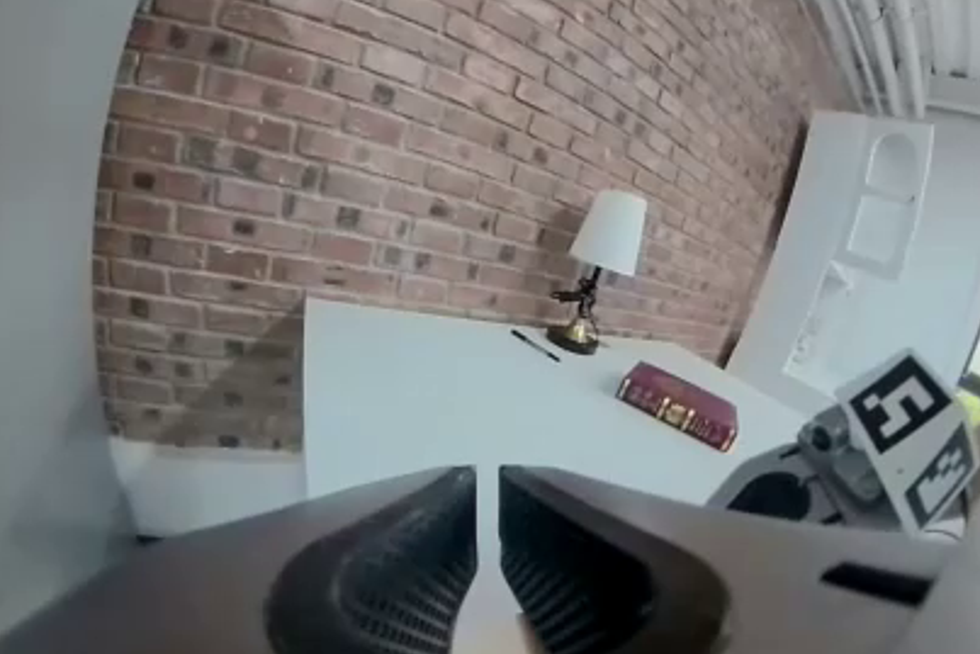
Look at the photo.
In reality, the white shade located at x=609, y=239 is 13.0 centimeters wide.
